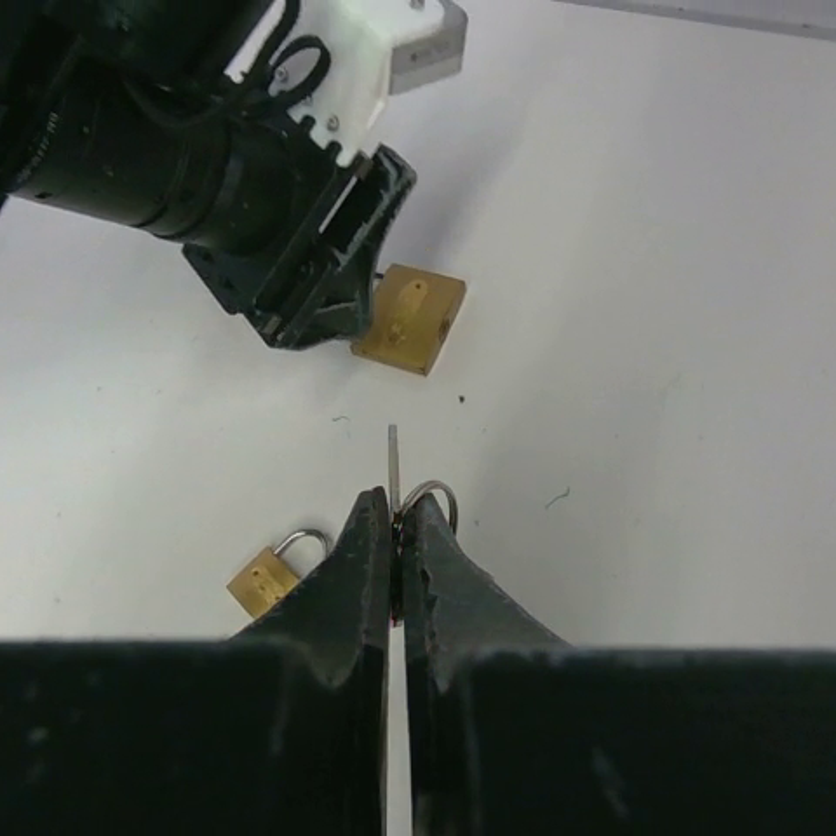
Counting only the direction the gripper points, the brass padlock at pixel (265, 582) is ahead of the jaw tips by 0.11 meters.
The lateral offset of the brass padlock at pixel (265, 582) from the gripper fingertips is 0.07 meters left.
